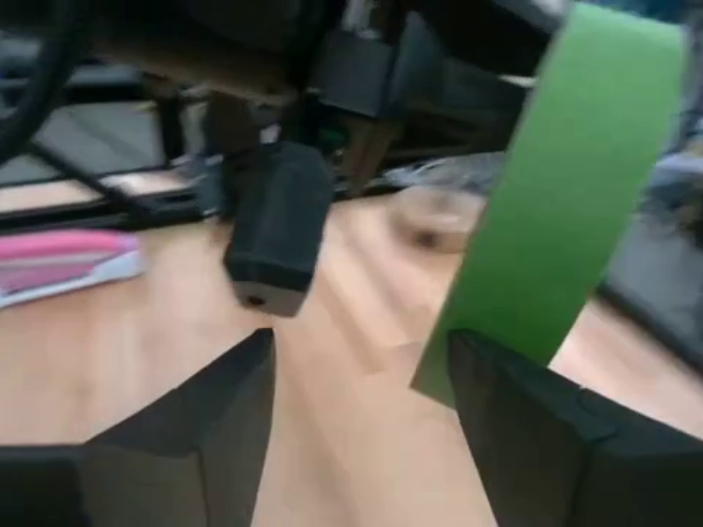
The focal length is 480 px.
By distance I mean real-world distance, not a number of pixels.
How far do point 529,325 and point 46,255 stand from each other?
1.765 ft

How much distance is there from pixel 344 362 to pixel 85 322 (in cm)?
28.2

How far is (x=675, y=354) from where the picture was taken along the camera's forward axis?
0.519 meters

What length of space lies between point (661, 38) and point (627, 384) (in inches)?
18.45

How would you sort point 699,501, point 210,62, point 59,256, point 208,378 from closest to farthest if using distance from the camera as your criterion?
point 699,501 < point 208,378 < point 210,62 < point 59,256

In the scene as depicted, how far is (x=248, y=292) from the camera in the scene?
0.104 meters

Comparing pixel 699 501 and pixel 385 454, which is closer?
pixel 699 501

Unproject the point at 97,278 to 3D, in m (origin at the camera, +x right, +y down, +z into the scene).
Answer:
(-0.296, 0.018, 0.536)

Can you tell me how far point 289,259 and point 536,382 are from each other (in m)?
0.053

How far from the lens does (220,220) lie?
0.674m

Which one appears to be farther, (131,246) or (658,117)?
(131,246)

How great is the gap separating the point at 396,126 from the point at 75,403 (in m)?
0.418

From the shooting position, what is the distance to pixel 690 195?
2.548 metres

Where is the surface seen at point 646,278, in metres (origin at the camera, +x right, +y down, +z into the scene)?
(1.283, 0.068, 2.138)

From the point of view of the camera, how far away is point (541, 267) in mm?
98

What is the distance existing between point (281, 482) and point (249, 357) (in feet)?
1.071

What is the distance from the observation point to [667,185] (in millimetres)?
2732

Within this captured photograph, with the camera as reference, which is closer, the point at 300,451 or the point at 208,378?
the point at 208,378

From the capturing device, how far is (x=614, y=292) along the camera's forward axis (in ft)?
1.908

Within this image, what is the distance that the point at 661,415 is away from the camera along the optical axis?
0.457m

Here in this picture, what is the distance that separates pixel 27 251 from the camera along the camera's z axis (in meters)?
0.482

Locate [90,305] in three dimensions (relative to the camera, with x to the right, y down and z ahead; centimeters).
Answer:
(-29.4, 4.7, 51.7)

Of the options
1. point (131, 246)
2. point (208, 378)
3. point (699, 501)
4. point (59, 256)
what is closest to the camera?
point (699, 501)
